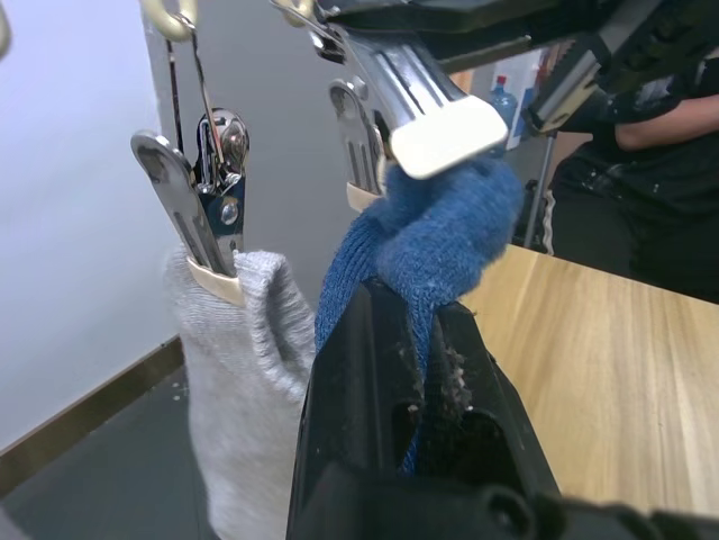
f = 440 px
Has the surface at (658, 495) got more than 10cm of space between it and the camera?
=> yes
How far does the surface at (661, 200) lie from the point of view of this shot? Reply in plain English.
=> That's 95cm.
Seen from the camera, which is farther off, the surface at (694, 411) or the surface at (49, 421)? Reply in plain English.
=> Looks like the surface at (49, 421).
What is the distance between the camera and the surface at (617, 362)? Reply in plain English.
=> About 36cm from the camera.
Is it the case that the surface at (489, 434) is closer to the camera than the surface at (706, 361)?
=> yes
